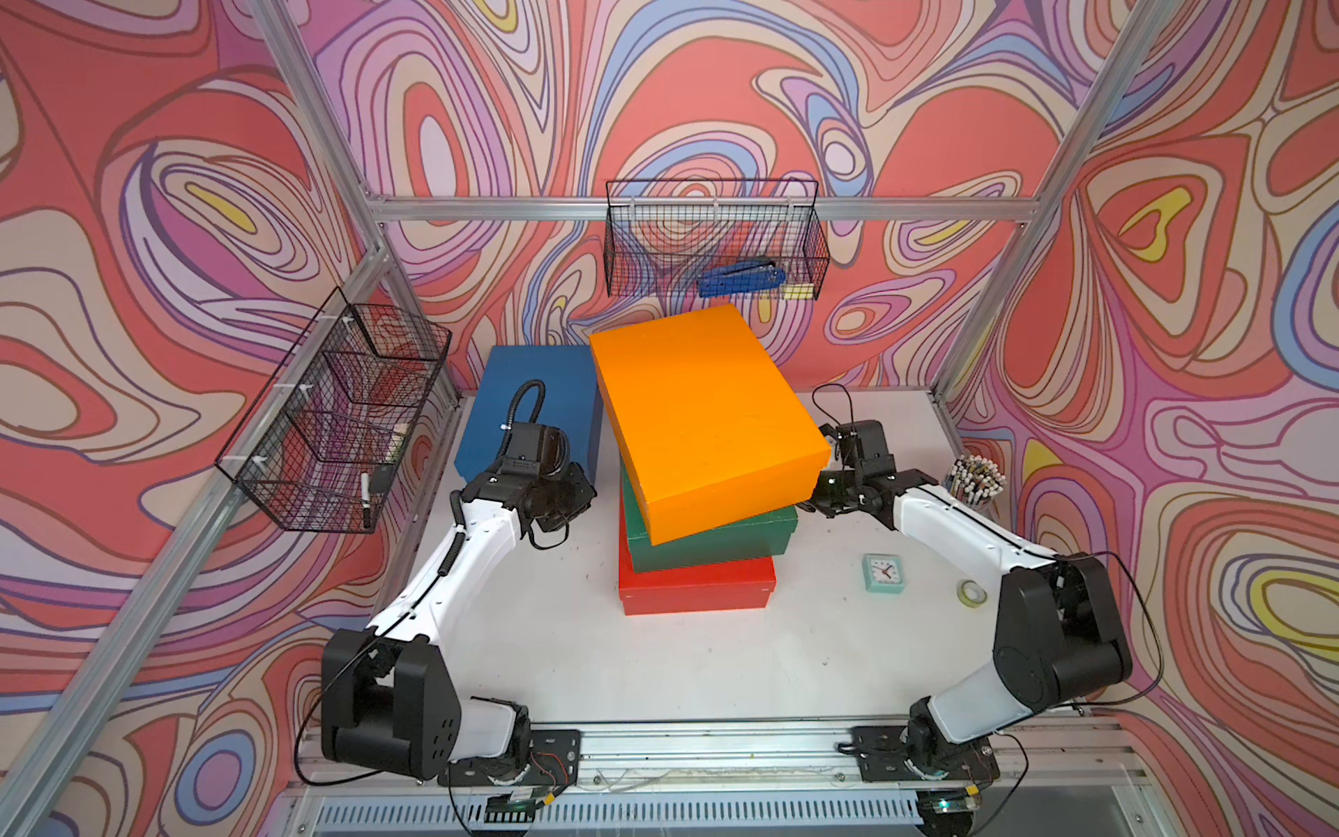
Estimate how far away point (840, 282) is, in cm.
103.9
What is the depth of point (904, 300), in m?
1.091
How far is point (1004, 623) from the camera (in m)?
0.476
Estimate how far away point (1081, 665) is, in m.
0.468
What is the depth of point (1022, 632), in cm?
45.7
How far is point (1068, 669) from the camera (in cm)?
45.4
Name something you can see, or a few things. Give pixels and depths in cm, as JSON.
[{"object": "blue stapler in basket", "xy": [744, 277], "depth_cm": 83.0}, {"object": "small mint green clock", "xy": [882, 574], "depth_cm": 91.4}]
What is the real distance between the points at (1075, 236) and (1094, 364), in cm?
22.5
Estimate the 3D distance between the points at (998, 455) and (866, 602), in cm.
44.3
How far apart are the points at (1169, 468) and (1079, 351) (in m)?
0.238
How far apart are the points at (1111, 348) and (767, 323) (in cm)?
59.4
